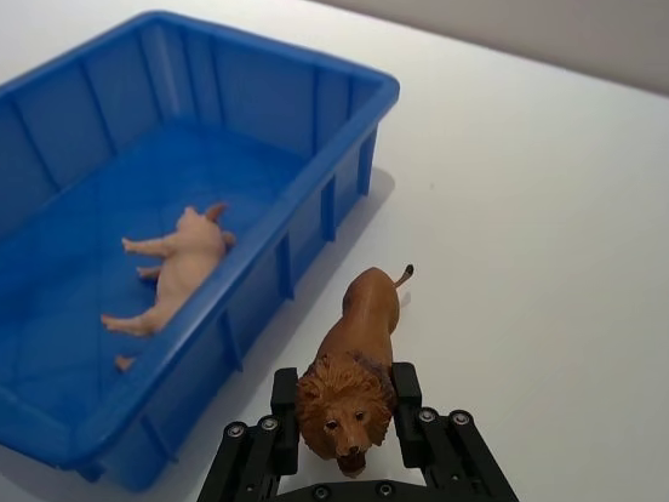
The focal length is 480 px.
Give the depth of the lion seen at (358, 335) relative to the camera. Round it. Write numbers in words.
Seventeen centimetres

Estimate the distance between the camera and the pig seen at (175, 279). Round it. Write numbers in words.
Twenty-two centimetres

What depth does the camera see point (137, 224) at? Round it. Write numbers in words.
Twenty-eight centimetres

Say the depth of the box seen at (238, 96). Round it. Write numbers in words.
Thirty-two centimetres

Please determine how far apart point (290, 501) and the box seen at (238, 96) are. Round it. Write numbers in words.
Twenty-seven centimetres

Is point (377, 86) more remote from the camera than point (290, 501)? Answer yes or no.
Yes

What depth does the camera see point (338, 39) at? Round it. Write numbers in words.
Forty-six centimetres

